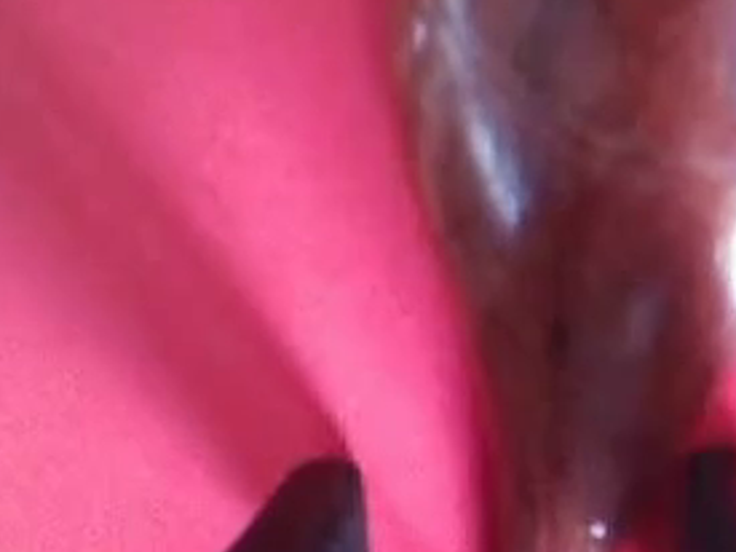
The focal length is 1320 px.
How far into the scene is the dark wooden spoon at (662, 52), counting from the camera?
~89 millimeters
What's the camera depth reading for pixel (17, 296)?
~127 millimeters
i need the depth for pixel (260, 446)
~128 millimeters
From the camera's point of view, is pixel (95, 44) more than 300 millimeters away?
nope
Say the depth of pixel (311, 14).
~108 millimeters
